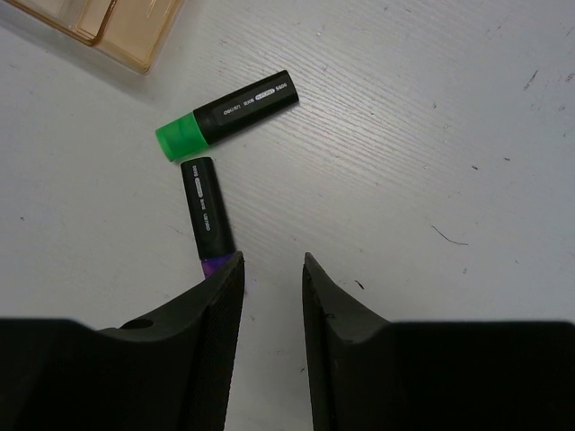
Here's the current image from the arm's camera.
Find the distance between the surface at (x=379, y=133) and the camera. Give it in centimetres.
approximately 25.0 cm
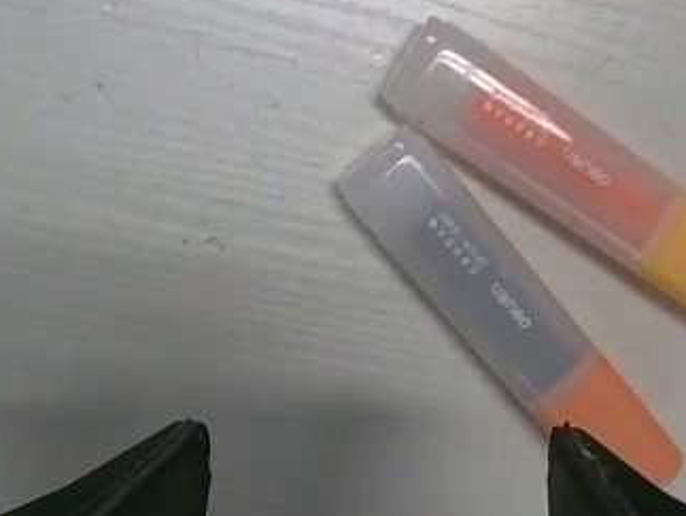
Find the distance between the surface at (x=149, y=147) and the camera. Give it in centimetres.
approximately 20.0 cm
